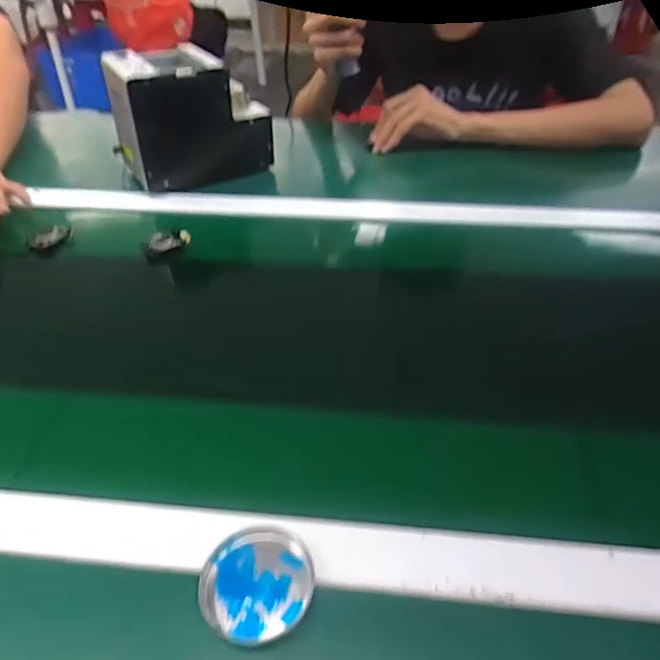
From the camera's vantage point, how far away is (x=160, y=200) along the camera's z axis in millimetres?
715

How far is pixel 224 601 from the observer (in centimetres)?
32.6

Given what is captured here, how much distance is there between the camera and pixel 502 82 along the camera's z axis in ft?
3.220

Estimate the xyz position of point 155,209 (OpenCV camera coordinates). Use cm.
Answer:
(-22.5, -15.6, 71.3)

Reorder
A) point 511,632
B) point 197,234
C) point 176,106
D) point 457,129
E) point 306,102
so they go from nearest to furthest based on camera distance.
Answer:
point 511,632
point 176,106
point 197,234
point 457,129
point 306,102

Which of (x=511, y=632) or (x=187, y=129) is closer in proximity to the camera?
(x=511, y=632)

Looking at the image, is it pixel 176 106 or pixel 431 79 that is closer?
pixel 176 106

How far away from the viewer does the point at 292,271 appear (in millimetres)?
744

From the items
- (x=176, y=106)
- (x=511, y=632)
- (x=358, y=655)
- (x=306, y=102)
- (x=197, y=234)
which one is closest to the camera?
(x=511, y=632)

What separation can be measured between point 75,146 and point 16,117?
39.8cm

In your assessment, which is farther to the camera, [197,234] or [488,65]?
[488,65]

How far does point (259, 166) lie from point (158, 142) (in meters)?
0.145

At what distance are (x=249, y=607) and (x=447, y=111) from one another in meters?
0.720

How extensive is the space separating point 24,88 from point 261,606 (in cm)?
85.1

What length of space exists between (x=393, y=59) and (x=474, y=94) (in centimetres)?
17.6

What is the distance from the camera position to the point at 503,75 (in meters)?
0.972

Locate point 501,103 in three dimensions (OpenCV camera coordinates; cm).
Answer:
(31.0, -40.8, 99.8)

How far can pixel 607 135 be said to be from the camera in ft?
2.612

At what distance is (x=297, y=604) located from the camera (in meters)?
0.325

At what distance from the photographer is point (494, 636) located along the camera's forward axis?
0.378m

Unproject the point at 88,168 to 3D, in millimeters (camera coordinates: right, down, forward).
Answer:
(-531, -354, 1216)

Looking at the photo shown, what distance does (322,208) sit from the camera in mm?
707

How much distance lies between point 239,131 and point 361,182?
24.2 centimetres
